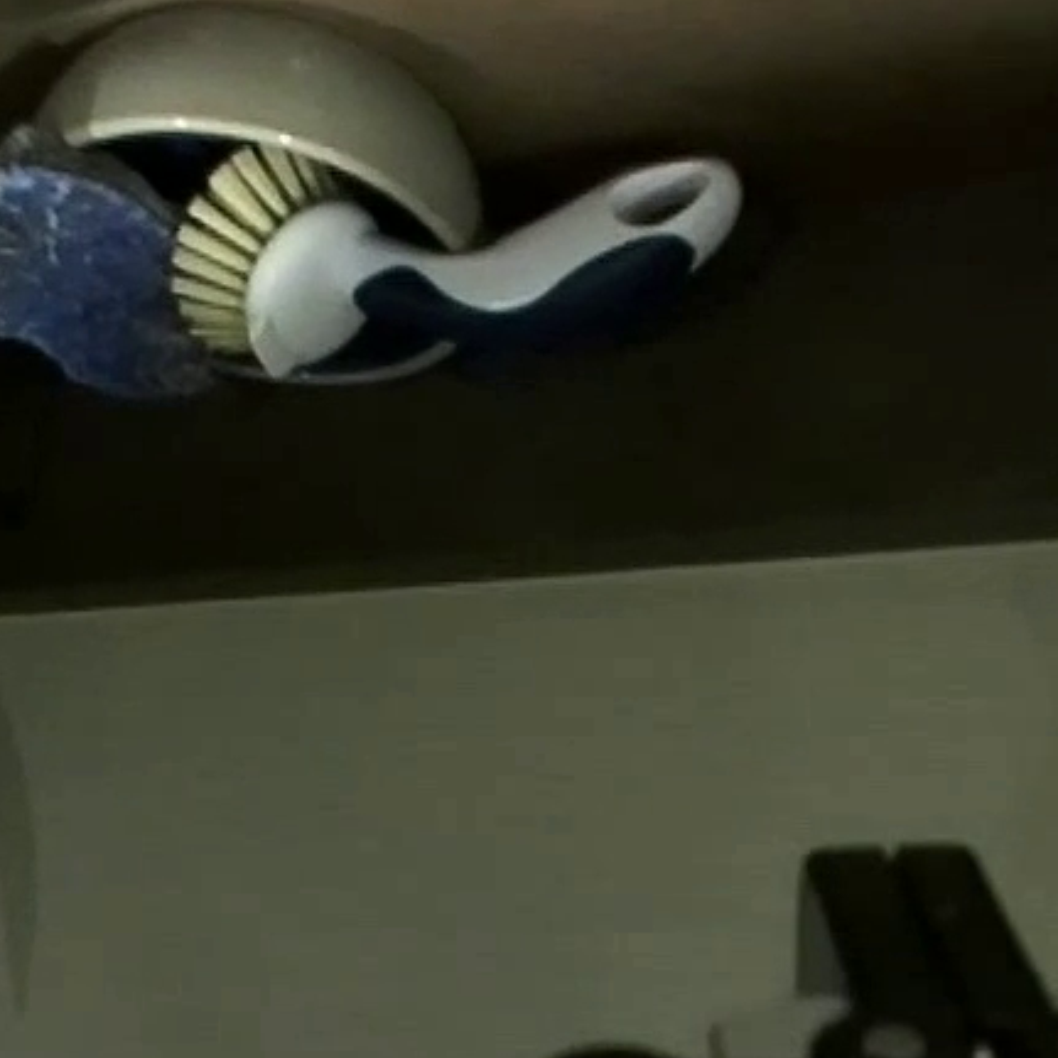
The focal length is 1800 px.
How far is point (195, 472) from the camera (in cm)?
60.2
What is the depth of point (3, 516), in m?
0.632
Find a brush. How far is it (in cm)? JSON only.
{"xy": [295, 271], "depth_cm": 48.9}
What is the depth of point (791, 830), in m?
0.498
